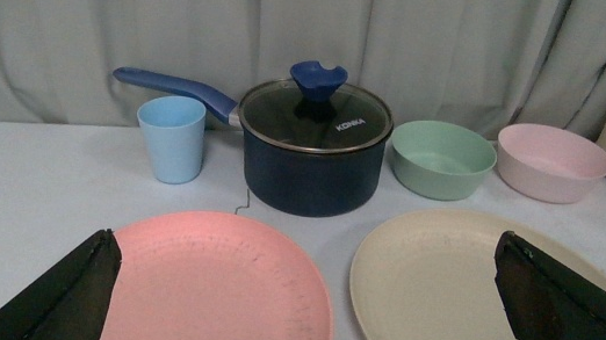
**Would the blue cup be in the half of this photo touching the neighbouring image if the neighbour went on the right?**
no

**Assuming x increases rightward, does the blue cup have a smaller x-coordinate than the image's centre pixel?**
yes

**When the cream plate at [424, 291] is dragged toward the photo's centre, which side of it leads, left or right?**
left

